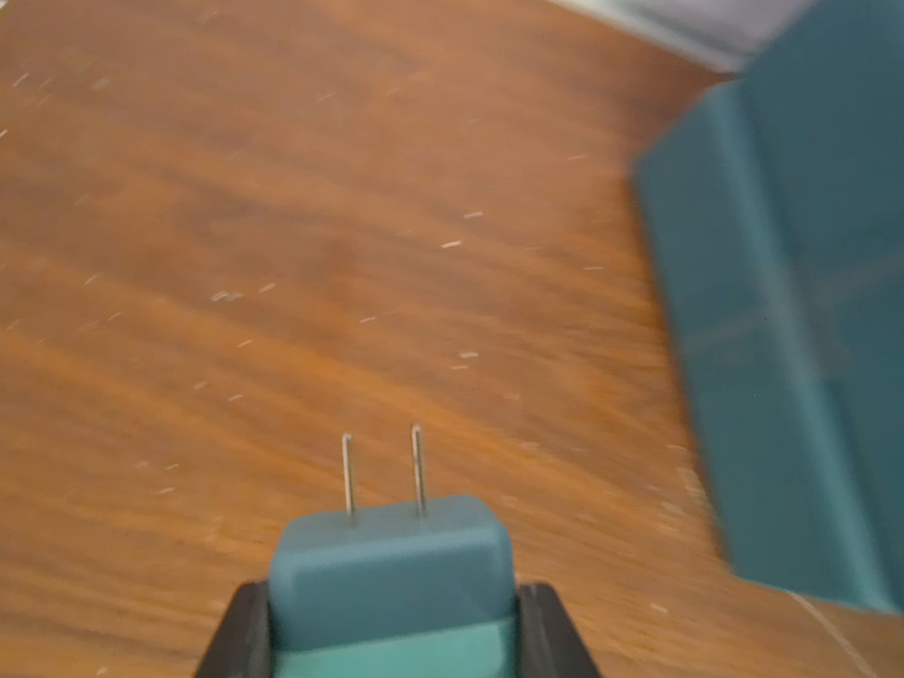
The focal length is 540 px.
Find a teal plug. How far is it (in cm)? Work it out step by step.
Pixel: (395, 580)
Opposite edges: (269, 579), (514, 577)
Apparent span = sqrt((514 - 269)**2 + (579 - 577)**2) = 245 px
Real span ~ 3.6 cm
Distance = focal length * real span / apparent span = 540 * 3.6 / 245 = 7.9 cm
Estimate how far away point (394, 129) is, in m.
0.279
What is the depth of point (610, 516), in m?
0.248
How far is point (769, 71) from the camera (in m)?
0.215
